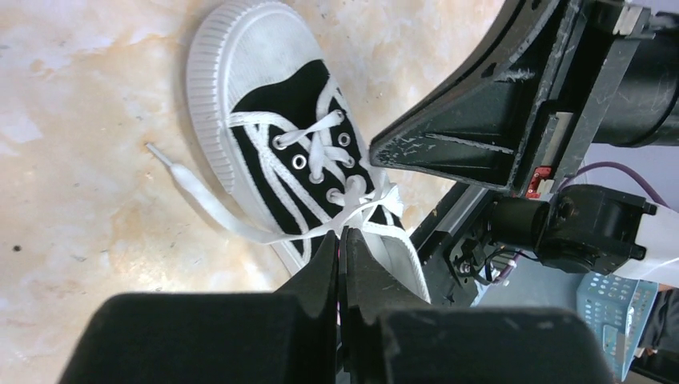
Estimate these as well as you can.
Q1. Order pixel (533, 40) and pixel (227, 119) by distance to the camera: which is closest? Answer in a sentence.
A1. Of pixel (533, 40) and pixel (227, 119), the shallower in depth is pixel (533, 40).

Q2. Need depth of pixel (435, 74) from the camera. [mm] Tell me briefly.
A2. The z-distance from the camera to pixel (435, 74) is 357 mm.

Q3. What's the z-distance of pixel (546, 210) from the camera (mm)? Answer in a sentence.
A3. The distance between the camera and pixel (546, 210) comes out to 384 mm.

